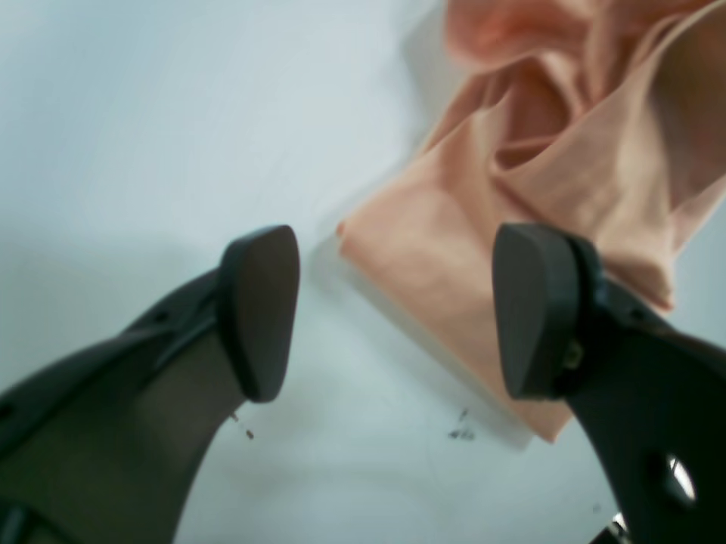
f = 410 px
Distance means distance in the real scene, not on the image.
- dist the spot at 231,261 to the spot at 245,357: 2.0 centimetres
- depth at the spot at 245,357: 8.9 centimetres
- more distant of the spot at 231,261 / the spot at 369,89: the spot at 369,89
